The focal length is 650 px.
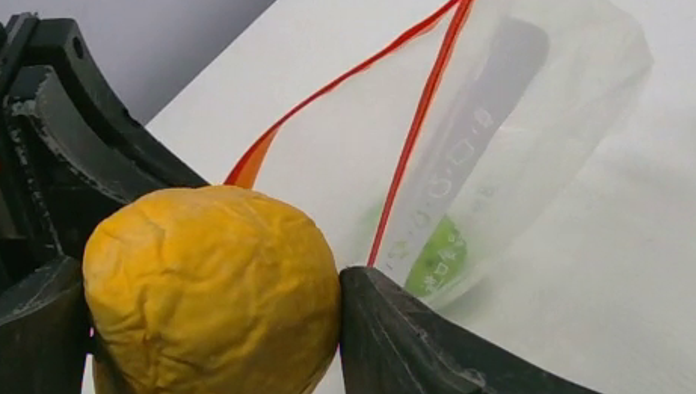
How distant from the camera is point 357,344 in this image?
0.123m

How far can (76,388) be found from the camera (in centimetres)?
11.5

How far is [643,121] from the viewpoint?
46.4 cm

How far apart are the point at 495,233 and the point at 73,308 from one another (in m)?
0.364

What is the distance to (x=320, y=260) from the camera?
0.429 feet

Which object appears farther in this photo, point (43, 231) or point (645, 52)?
point (645, 52)

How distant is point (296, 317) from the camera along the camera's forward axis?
12.1 cm

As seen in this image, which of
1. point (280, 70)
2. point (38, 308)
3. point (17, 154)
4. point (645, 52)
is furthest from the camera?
point (280, 70)

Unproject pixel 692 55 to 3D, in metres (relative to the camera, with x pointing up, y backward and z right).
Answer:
(0.094, -0.478, 0.223)

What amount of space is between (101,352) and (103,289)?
12 millimetres

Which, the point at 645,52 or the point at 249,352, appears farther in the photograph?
the point at 645,52

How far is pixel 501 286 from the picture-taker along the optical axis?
43.6 cm

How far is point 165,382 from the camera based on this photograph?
0.111 m

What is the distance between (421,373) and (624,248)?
36.7cm

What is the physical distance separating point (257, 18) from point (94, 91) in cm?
50.6

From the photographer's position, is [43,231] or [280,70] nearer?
[43,231]

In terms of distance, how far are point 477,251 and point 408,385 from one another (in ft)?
1.178

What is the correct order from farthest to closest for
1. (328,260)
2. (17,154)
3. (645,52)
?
(645,52) → (17,154) → (328,260)

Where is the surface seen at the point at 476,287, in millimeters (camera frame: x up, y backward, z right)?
(-59, -443, 80)

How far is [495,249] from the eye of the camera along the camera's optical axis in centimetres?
44.9

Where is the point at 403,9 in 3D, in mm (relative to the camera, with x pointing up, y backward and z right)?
(171, -613, 48)

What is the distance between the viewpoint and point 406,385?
92 mm
